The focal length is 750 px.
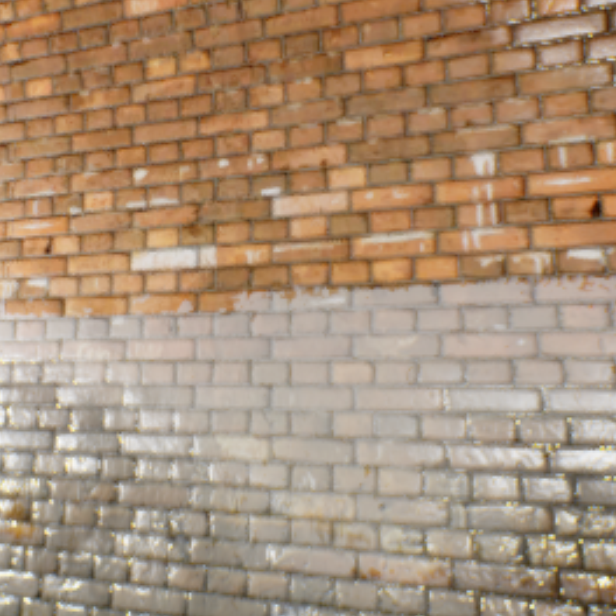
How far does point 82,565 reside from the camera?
116 inches

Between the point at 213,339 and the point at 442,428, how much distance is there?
2.99 feet

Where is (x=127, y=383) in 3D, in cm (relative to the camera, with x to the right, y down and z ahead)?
(-75, 30, 303)

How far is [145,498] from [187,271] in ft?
2.94

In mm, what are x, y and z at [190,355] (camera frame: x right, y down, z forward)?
(-483, 180, 2972)

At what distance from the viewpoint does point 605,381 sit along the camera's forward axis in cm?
259

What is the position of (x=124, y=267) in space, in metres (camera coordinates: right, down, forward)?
(-0.79, -0.18, 3.10)

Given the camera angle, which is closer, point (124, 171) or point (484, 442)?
point (484, 442)

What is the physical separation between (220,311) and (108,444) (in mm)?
704

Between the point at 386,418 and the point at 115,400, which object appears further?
the point at 115,400

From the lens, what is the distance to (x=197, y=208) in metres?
3.04

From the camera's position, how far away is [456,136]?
2.79 m

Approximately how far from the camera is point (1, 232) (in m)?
3.29

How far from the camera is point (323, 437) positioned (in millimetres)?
2797

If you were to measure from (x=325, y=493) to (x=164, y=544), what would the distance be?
66 centimetres

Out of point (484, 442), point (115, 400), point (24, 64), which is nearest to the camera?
point (484, 442)

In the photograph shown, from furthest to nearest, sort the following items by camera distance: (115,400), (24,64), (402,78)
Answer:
1. (24,64)
2. (115,400)
3. (402,78)

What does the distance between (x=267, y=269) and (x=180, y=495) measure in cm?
92

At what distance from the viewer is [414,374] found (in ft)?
9.01

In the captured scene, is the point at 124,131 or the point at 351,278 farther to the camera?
the point at 124,131

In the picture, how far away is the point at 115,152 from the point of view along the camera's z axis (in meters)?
3.15

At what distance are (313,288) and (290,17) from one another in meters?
1.09

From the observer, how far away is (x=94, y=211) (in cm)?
317
